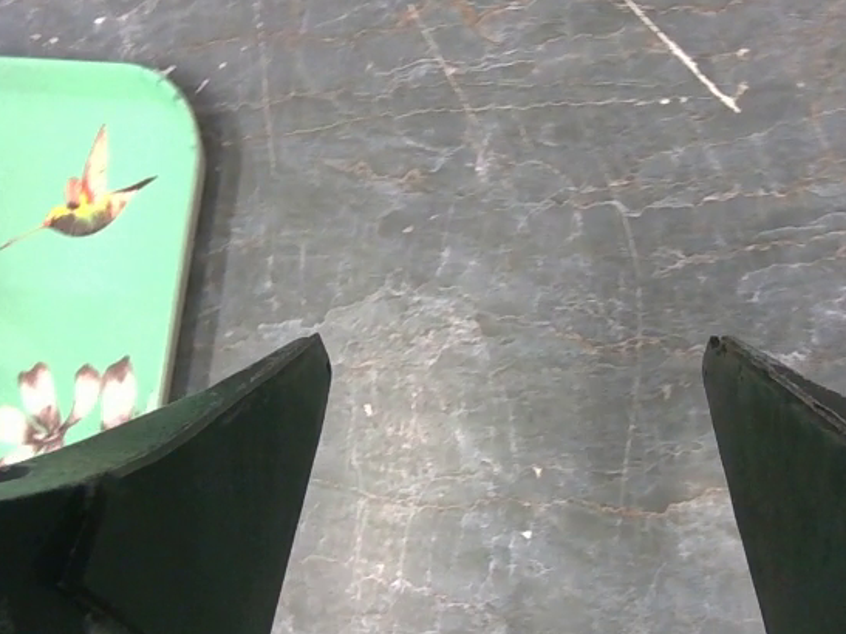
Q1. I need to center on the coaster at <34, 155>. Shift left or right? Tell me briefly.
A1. Relative to the gripper, the coaster at <34, 155> is on the left.

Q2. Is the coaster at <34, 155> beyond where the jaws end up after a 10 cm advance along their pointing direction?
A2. Yes.

